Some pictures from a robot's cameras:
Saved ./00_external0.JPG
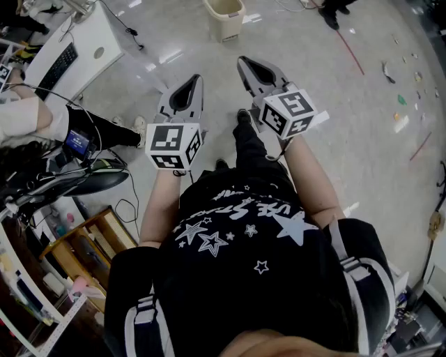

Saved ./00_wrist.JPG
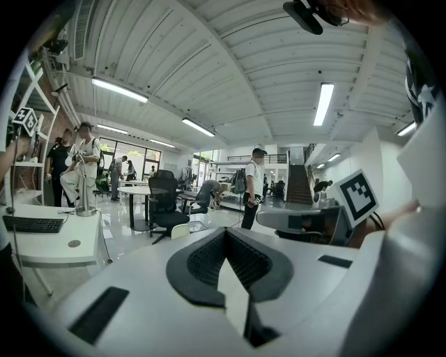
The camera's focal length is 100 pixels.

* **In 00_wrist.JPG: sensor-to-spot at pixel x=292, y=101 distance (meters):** 1.72
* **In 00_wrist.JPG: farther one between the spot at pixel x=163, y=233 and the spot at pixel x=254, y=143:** spot at pixel x=254, y=143
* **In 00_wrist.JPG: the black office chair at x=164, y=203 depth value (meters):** 1.60
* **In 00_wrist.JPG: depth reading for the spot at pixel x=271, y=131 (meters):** 3.06
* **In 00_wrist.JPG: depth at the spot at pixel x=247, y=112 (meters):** 2.41
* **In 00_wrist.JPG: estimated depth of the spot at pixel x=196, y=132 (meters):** 3.81
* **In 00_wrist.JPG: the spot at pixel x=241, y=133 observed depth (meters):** 3.61
